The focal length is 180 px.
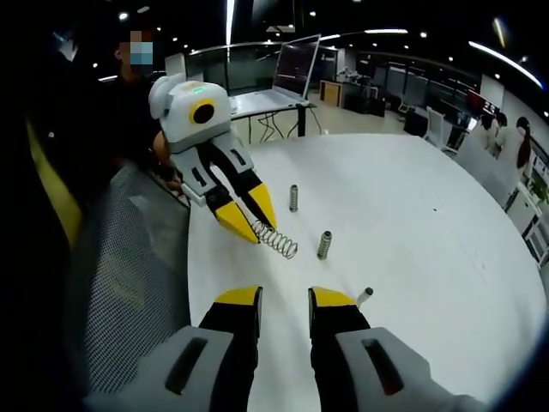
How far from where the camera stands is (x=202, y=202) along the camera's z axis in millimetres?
168

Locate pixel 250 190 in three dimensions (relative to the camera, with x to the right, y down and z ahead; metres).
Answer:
(-0.032, -0.019, 0.182)

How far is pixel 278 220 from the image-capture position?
1.159 feet

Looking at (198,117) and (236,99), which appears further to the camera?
(236,99)

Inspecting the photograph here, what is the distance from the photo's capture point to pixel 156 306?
0.19 meters

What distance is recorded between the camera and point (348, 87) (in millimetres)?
3904

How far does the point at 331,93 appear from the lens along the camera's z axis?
166.17 inches

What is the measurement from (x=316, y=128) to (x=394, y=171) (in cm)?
281.2

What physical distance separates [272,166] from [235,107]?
26.4 cm

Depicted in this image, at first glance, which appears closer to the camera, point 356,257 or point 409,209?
point 356,257

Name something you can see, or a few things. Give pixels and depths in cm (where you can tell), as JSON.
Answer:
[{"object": "loose spring", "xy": [276, 238]}, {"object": "bare metal pin", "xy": [364, 296], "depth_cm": 18.7}]

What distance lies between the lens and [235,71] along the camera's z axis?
429.5cm

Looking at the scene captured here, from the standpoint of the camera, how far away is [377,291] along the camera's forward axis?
0.24 m

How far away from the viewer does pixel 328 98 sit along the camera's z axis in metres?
4.38

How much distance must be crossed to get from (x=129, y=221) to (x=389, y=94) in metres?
5.89

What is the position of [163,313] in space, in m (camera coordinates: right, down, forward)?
(-0.175, 0.154, 0.192)

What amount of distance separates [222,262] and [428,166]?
783 mm

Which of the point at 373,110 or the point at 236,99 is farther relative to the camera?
the point at 373,110
